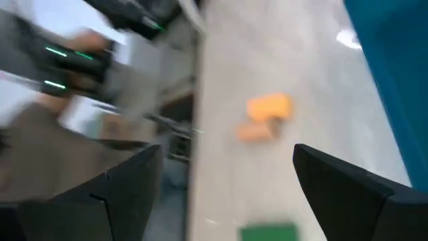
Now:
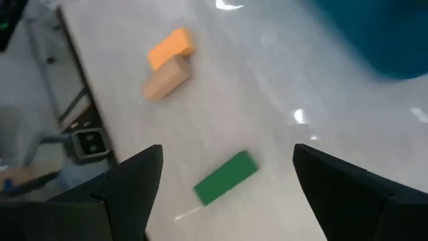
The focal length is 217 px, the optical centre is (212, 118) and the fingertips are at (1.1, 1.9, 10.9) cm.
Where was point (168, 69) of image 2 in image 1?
[260, 125]
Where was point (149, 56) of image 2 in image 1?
[249, 106]
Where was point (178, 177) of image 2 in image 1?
[233, 214]
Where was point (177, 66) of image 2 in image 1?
[266, 126]
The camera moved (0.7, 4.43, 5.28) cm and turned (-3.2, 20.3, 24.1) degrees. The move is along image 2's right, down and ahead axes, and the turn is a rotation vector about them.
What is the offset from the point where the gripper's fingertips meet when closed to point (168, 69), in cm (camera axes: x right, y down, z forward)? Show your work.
Match in image 1: (260, 125)
Lens distortion: small
Without the rotation = (260, 125) rotated by (3.2, -20.3, -24.1) degrees = (181, 109)
Disparity in y = 109 - 69 = 40 px
Pixels from centre = 109 - 118 = -9 px
Depth = (focal length * move down - pixels from centre * move ahead) / disparity = (217 * 4.43 - (-9) * 5.28) / 40 = (961.31 - (-47.52)) / 40 = 1008.83 / 40 = 25.2 cm
Right of the camera = (x - centre x) * depth / focal length = (168 - 212) * 25.2 / 217 = -5.1 cm
Down from the camera = (y - centre y) * depth / focal length = (69 - 118) * 25.2 / 217 = -5.7 cm
Offset = (right, down, depth) - fingertips = (-5.1, -5.7, 25.2) - (1.1, 1.9, 10.9) = (-6.2, -7.6, 14.3) cm
Between the fingers? no
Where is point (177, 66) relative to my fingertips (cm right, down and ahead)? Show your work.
Match in image 1: (266, 126)
Lens distortion: small
Without the rotation = (266, 126) rotated by (3.2, -20.3, -24.1) degrees = (186, 108)
Disparity in y = 108 - 66 = 42 px
Pixels from centre = 108 - 118 = -10 px
Depth = (focal length * move down - pixels from centre * move ahead) / disparity = (217 * 4.43 - (-10) * 5.28) / 42 = (961.31 - (-52.8)) / 42 = 1014.11 / 42 = 24.1 cm
Right of the camera = (x - centre x) * depth / focal length = (177 - 212) * 24.1 / 217 = -3.9 cm
Down from the camera = (y - centre y) * depth / focal length = (66 - 118) * 24.1 / 217 = -5.8 cm
Offset = (right, down, depth) - fingertips = (-3.9, -5.8, 24.1) - (1.1, 1.9, 10.9) = (-5.0, -7.7, 13.2) cm
Between the fingers? no
